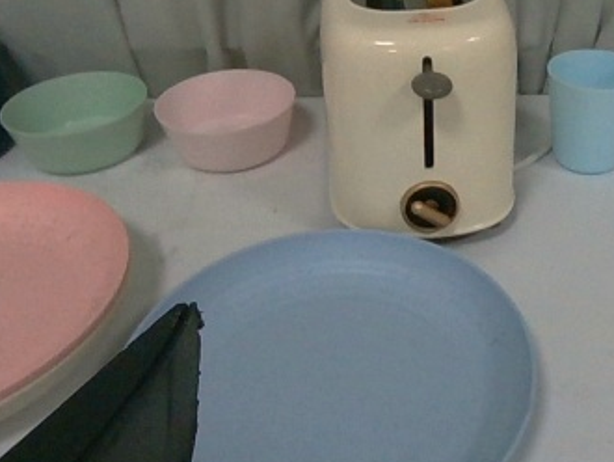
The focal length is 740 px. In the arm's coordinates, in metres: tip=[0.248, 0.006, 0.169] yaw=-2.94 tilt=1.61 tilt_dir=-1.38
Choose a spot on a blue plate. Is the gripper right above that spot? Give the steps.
Blue plate: at (367, 360)
Spot straight below the gripper: below the image
Error right in the image ≈ -0.038 m
Error up in the image ≈ 0.248 m
Image right, in the arm's axes = (cos(yaw), sin(yaw)) = (cos(-2.94), sin(-2.94)) = (-0.980, -0.200)
Image up, in the arm's axes = (-sin(yaw), cos(yaw)) = (0.200, -0.980)
Move = error right × image right + error up × image up = -0.038 × (-0.980, -0.200) + 0.248 × (0.200, -0.980) = (0.087, -0.235) m
New position = tip + move = (0.248, 0.006) + (0.087, -0.235) = (0.335, -0.229) m
Distance to move = √(0.087² + (-0.235)²) = 0.251 m
Lined up (within 0.02 m)? 0.251 ≥ 0.02, so no
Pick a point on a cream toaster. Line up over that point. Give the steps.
Cream toaster: at (421, 81)
Spot straight below the gripper: below the image
Error right in the image ≈ -0.004 m
Error up in the image ≈ 0.341 m
Image right, in the arm's axes = (cos(yaw), sin(yaw)) = (cos(-2.94), sin(-2.94)) = (-0.980, -0.200)
Image up, in the arm's axes = (-sin(yaw), cos(yaw)) = (0.200, -0.980)
Move = error right × image right + error up × image up = -0.004 × (-0.980, -0.200) + 0.341 × (0.200, -0.980) = (0.072, -0.333) m
New position = tip + move = (0.248, 0.006) + (0.072, -0.333) = (0.320, -0.327) m
Distance to move = √(0.072² + (-0.333)²) = 0.341 m
Lined up already (within 0.02 m)? 0.341 ≥ 0.02, so no
